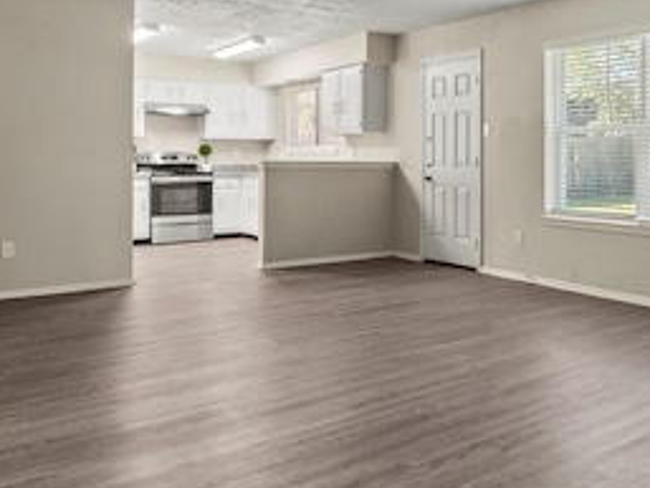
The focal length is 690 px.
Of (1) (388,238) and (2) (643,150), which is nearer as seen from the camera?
(2) (643,150)

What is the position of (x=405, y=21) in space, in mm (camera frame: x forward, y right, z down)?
(6569, 813, -2198)

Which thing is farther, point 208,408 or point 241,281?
point 241,281

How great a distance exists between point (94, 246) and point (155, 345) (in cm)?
210

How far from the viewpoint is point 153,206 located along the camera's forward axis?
29.7 feet

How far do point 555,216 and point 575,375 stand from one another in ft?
8.18

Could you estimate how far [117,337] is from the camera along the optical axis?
448cm

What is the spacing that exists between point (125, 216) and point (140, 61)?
4.05 meters

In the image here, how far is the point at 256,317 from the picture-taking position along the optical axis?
4890 millimetres

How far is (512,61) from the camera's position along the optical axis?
5800mm

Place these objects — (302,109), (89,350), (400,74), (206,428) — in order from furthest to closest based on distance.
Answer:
(302,109)
(400,74)
(89,350)
(206,428)

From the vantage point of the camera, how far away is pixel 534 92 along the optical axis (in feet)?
18.3

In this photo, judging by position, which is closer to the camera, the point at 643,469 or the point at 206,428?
the point at 643,469

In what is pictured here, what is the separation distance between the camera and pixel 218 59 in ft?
31.9

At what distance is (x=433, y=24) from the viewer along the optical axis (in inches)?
262

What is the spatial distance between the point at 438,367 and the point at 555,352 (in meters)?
0.69

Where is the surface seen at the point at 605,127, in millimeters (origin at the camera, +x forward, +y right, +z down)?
(4970, 2174, -899)

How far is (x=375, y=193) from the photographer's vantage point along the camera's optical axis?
7609mm

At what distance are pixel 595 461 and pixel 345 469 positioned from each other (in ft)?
2.82

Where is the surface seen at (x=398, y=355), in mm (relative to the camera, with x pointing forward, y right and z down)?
(3796, 424, 584)

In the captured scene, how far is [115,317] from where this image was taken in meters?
5.04

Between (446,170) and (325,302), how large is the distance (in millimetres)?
2211

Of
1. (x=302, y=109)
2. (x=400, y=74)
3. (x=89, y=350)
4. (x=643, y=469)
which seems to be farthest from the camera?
(x=302, y=109)
